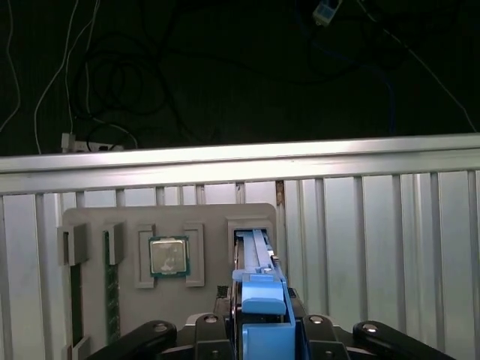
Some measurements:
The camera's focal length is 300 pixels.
Along the camera's viewing axis, the processor chip seen at [169, 251] is 274 mm out.
The width of the processor chip seen at [169, 251] is 35 mm.
